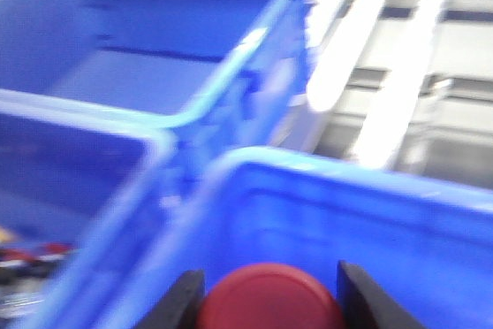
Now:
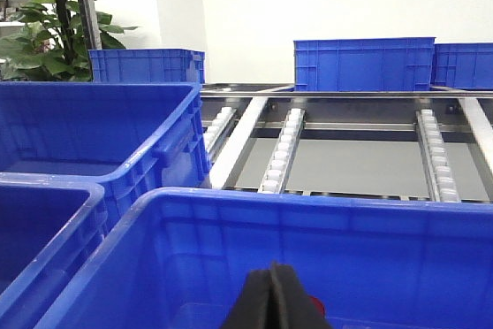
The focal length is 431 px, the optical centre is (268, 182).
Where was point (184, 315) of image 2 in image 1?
hidden
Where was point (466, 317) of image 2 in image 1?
out of view
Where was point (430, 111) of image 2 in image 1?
out of view
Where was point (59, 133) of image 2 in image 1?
[137, 18]
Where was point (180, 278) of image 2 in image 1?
[271, 253]
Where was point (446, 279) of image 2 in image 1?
out of view
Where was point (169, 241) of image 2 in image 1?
[257, 216]
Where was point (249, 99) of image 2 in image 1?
out of view
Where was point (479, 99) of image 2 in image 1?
out of view
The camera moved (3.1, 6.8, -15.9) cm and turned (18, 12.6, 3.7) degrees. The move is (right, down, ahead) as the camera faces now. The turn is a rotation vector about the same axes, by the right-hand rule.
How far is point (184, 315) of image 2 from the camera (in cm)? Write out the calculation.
Match in image 1: hidden, so can't triangulate
Estimated depth ≈ 49.6 cm
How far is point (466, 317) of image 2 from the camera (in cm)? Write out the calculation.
Match in image 1: out of view, so can't triangulate
Estimated depth ≈ 44.1 cm
